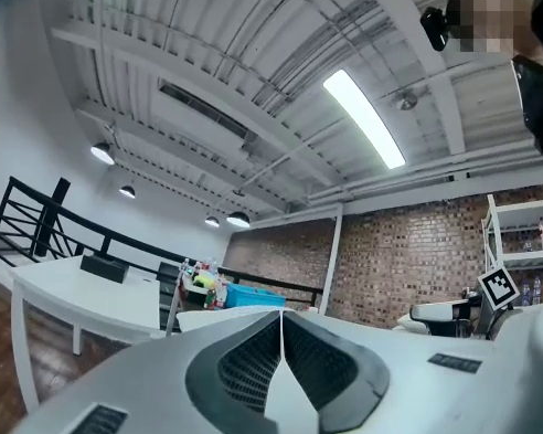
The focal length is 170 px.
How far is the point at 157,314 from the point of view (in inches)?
23.14

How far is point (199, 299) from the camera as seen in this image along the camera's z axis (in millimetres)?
974

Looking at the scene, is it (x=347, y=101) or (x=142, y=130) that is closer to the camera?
(x=347, y=101)

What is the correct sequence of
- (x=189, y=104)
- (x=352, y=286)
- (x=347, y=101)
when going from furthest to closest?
(x=352, y=286) > (x=189, y=104) > (x=347, y=101)

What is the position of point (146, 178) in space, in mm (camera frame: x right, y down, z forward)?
(-4214, -1310, 4889)

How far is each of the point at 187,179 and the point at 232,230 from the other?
2.413 meters

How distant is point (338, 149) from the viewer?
92.68 inches

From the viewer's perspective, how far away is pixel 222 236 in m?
5.979

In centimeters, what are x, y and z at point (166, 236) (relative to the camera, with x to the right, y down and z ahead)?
(-347.7, 63.1, 503.1)

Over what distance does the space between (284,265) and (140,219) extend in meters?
4.759

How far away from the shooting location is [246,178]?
13.068 ft

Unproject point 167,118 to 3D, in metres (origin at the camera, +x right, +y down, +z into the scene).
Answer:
(-1.558, -1.452, 2.079)

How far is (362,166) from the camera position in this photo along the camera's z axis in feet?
8.167

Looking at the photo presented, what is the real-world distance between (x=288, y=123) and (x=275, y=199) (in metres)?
2.408

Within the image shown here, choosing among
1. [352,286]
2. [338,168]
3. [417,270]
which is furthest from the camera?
[338,168]

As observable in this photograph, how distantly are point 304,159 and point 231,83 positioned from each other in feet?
4.688

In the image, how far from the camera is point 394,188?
2.242 m

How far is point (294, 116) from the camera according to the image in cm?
203.0

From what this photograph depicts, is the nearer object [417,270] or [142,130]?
[417,270]

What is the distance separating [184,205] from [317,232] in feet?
14.840

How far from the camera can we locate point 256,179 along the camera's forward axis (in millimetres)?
3901

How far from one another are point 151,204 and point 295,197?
4627mm
